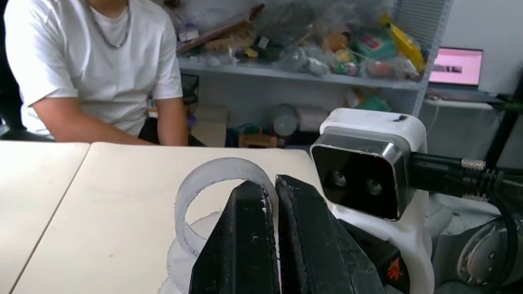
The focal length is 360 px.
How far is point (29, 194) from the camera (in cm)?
46.0
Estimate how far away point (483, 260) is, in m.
0.247
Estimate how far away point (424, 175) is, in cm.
14.9
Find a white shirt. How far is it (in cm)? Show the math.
Pixel: (93, 52)
Edges: (7, 56), (175, 48)
Apparent size = sqrt((175 - 7)^2 + (56 - 48)^2) = 168 px
Real size ≈ 40.0 cm
Depth = focal length * real size / apparent size = 360 * 40.0 / 168 = 85.7 cm
